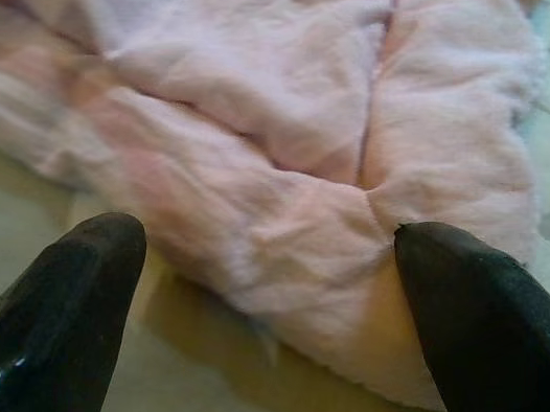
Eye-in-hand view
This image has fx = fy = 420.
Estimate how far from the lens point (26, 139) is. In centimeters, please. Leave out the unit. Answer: 11.1
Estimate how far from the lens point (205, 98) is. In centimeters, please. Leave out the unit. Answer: 10.7
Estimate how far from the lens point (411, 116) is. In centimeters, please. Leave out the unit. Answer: 10.9
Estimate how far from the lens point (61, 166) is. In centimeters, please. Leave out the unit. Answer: 11.1
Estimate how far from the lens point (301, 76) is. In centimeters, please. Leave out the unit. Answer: 11.2
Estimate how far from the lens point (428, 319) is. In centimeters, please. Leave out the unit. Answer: 9.1
